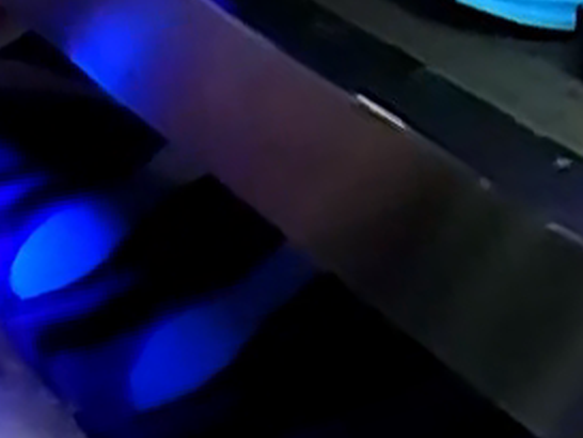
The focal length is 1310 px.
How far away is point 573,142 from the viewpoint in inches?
19.70

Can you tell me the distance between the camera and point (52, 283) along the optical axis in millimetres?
1193

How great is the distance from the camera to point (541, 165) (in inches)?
19.05

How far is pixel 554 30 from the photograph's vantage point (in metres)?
0.583

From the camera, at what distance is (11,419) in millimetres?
1039

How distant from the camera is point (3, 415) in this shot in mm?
1043

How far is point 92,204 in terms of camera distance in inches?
47.64
